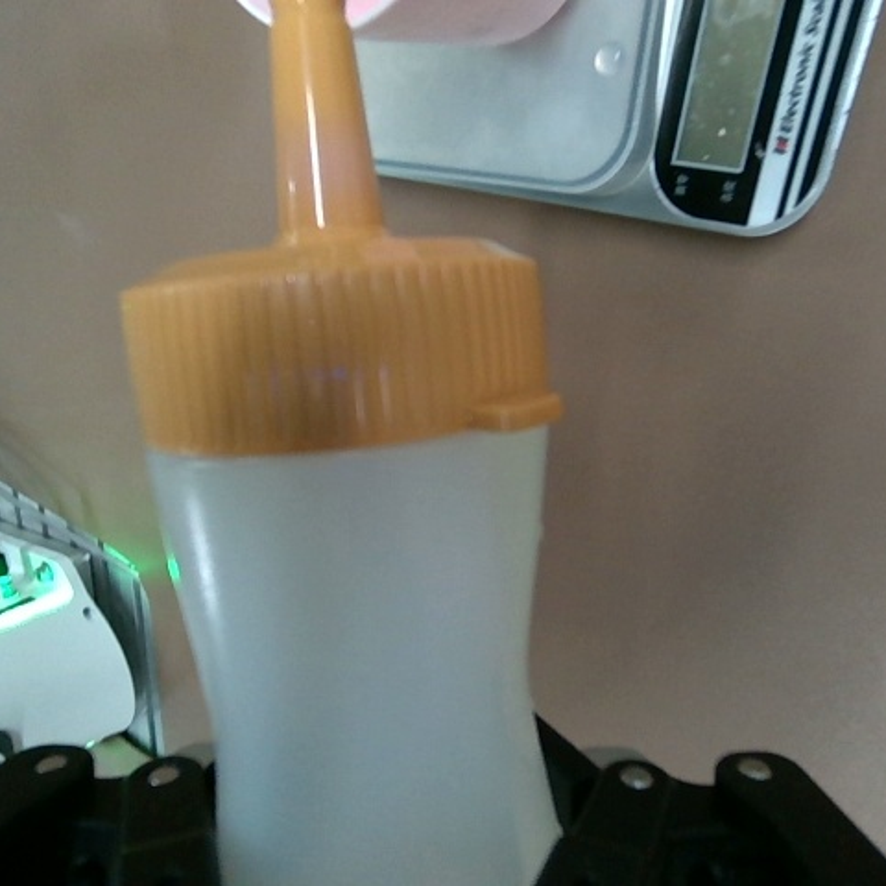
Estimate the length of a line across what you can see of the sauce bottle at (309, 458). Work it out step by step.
True size ≈ 5.2 cm
Edges: (154, 485), (558, 416)
Size in the image = √((558 − 154)² + (485 − 416)²) = 410 px
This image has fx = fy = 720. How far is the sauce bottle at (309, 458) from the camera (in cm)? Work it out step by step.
Depth = focal length × true size / size in the image = 720 × 5.2 / 410 = 9.1 cm
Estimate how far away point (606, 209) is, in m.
0.235
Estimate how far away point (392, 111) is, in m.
0.253
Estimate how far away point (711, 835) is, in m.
0.097
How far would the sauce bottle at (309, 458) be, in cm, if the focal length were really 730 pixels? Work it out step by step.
Depth = focal length × true size / size in the image = 730 × 5.2 / 410 = 9.3 cm
